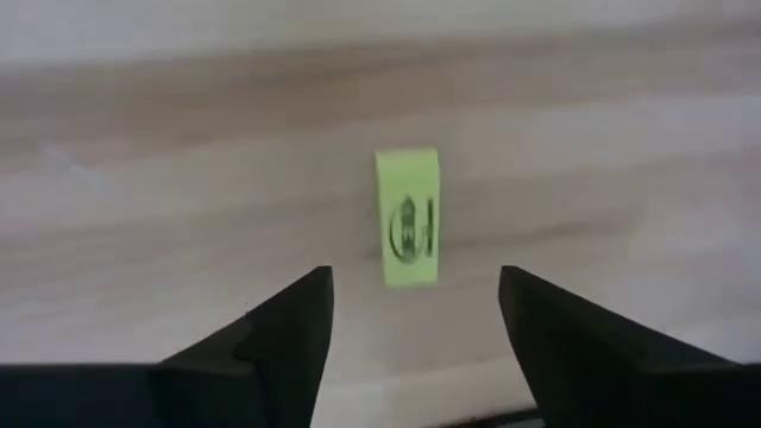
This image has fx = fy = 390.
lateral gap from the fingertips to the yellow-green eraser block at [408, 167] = 0.2 cm left
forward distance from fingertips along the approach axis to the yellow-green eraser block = 2.7 cm
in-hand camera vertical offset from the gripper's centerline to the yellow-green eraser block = 2.8 cm up
